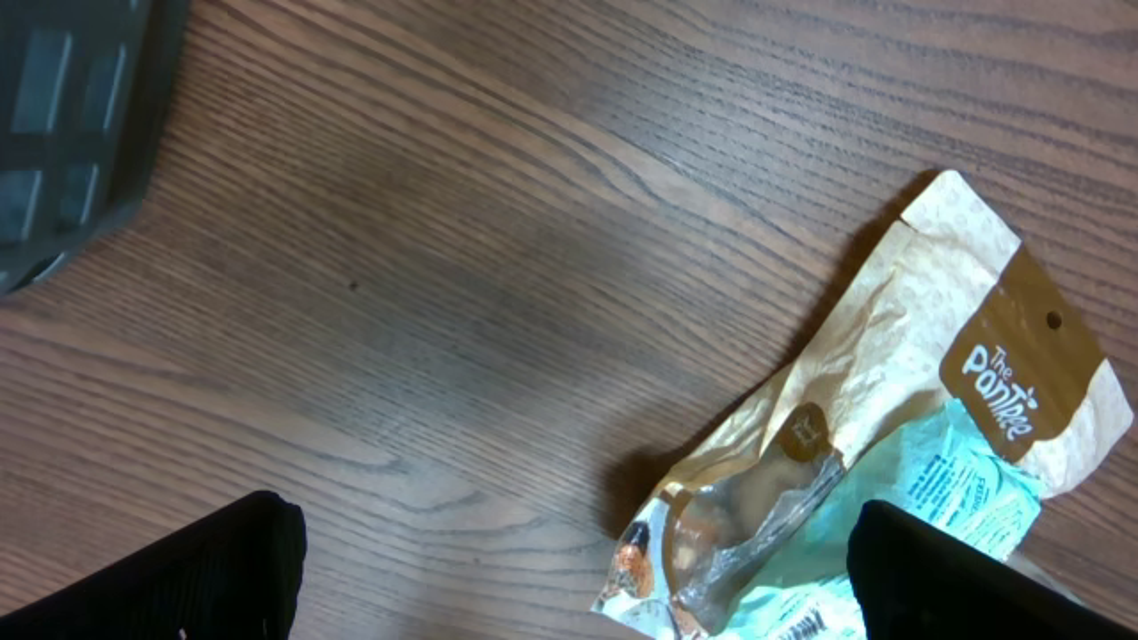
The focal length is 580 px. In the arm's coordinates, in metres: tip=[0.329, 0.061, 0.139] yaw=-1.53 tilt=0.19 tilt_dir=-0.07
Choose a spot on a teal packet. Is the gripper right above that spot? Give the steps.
Teal packet: at (930, 470)
Going straight down, the gripper lands at: (560, 310)
Offset right in the image ~ 0.127 m
Offset up in the image ~ -0.043 m
Image right, in the arm's axes = (cos(yaw), sin(yaw)) = (cos(-1.53), sin(-1.53)) = (0.041, -0.999)
Image up, in the arm's axes = (-sin(yaw), cos(yaw)) = (0.999, 0.041)
Move = offset right * image right + offset up * image up = 0.127 * (0.041, -0.999) + (-0.043) * (0.999, 0.041) = (-0.038, -0.129) m
New position = tip + move = (0.329, 0.061) + (-0.038, -0.129) = (0.291, -0.068) m
Distance to move = sqrt((-0.038)**2 + (-0.129)**2) = 0.134 m
Lined up (within 0.02 m)? 0.134 >= 0.02, so no
